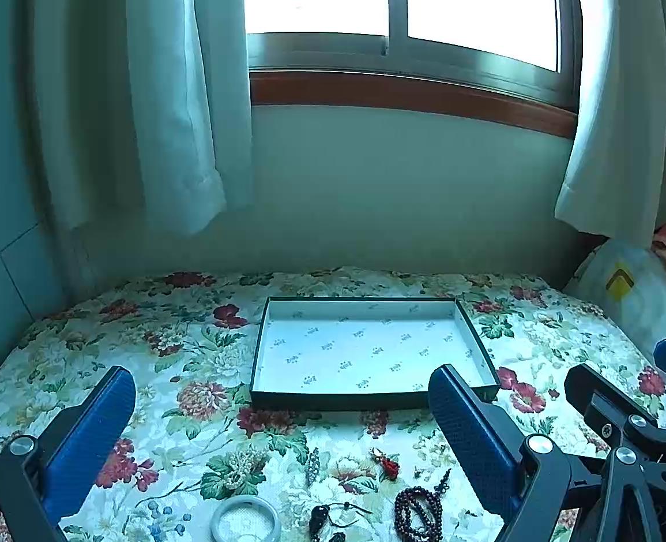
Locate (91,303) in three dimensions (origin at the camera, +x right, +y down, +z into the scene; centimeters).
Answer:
(-49.2, 6.8, 60.7)

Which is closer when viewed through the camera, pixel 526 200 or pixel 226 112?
pixel 226 112

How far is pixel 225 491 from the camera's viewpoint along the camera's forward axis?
12.27 inches

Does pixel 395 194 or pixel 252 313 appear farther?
pixel 395 194

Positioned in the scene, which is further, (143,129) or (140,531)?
(143,129)

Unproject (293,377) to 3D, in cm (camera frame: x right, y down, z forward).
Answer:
(-5.1, 14.5, 47.1)

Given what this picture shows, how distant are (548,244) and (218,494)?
963 millimetres

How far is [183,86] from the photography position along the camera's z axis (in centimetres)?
45.1

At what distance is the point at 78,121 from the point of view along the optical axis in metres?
0.497

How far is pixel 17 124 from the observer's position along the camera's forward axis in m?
0.475

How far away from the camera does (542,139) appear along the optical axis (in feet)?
2.394

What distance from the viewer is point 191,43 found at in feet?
1.461

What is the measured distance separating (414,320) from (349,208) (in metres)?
0.294

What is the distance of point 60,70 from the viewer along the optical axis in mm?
421

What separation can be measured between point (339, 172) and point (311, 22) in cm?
38.6

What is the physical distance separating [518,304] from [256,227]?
59.3 centimetres

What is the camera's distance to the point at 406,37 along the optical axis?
2.275 ft
